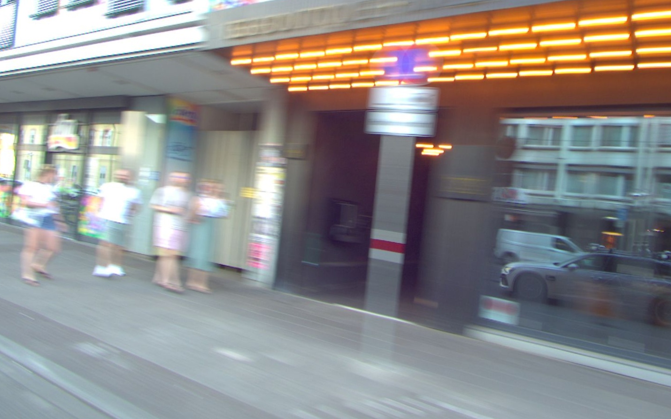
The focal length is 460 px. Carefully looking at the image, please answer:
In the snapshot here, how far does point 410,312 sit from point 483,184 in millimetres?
2438

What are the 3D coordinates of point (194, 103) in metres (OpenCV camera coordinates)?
(-3.15, -2.30, 10.91)

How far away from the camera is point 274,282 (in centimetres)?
806

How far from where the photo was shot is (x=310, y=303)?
294 inches

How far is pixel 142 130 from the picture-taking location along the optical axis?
424 inches

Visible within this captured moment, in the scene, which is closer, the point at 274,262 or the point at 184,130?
the point at 274,262

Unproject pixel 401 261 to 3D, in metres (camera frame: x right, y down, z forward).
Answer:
(1.63, 1.24, 11.24)

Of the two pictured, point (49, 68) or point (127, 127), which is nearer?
point (49, 68)

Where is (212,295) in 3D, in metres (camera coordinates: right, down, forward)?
(-1.94, 1.32, 7.46)

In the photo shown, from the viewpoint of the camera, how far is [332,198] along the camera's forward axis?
347 inches

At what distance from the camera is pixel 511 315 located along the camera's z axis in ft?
20.2

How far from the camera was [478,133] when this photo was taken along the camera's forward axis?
6.12m

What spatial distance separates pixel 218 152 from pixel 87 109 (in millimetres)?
3838

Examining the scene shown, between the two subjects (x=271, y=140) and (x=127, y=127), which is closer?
(x=271, y=140)

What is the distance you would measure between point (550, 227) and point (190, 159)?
798 cm

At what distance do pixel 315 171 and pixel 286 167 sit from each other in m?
0.51

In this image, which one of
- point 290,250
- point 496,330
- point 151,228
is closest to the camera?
point 496,330

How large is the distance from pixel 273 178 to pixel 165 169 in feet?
10.8

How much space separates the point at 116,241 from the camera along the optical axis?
8416mm

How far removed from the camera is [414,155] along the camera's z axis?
36.7 feet

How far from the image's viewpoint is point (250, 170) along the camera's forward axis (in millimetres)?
9826

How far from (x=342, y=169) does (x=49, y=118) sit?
9040 mm

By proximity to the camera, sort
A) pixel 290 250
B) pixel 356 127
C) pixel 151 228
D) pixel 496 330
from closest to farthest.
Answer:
pixel 496 330 → pixel 290 250 → pixel 356 127 → pixel 151 228
